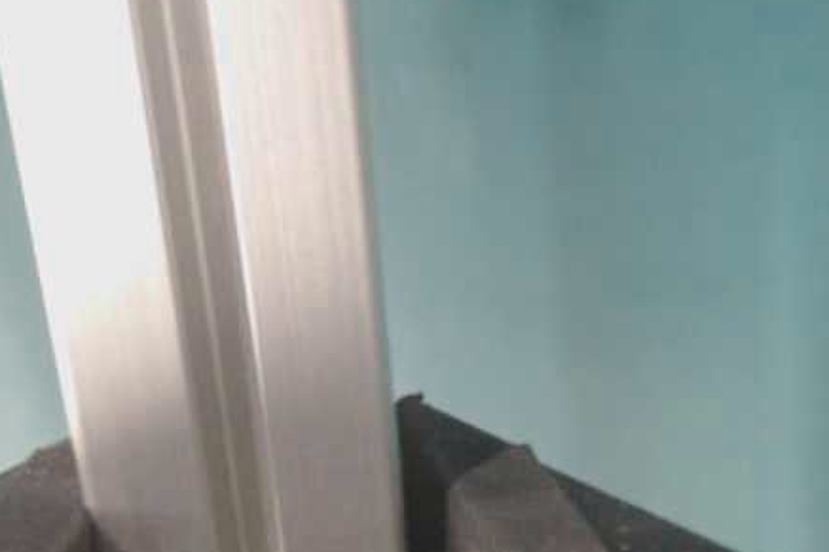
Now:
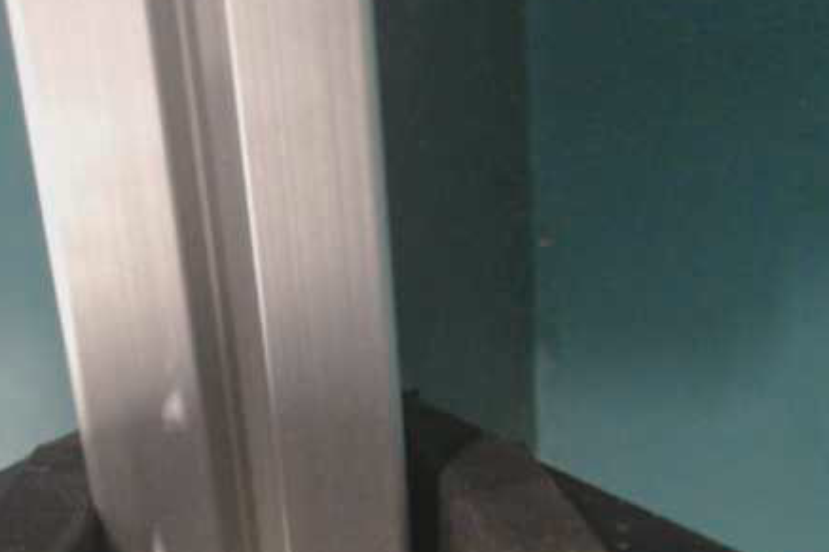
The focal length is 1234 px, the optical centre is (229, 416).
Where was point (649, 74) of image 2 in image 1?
out of view
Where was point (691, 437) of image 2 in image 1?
[514, 122]
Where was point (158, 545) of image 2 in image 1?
moved
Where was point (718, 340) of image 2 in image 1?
[519, 66]
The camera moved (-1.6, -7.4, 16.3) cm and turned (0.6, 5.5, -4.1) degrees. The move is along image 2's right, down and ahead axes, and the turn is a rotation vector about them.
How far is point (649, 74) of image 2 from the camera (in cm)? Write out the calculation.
Match in image 1: out of view, so can't triangulate
Depth by eye ≈ 15.4 cm
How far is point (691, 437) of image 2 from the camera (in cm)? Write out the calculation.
Match in image 1: (514, 122)
Lens distortion: small
Corrected for the turn = (514, 122) rotated by (-0.6, -5.5, 4.1) degrees = (410, 157)
Parallax in x = 410 - 691 = -281 px
Pixels from centre = 410 - 229 = 181 px
Depth = (focal length * move right - pixels from centre * move ahead) / parallax = (1234 * (-1.6) - 181 * 16.3) / (-281) = (-1974.4 - 2950.3) / (-281) = -4924.7 / (-281) = 17.5 cm
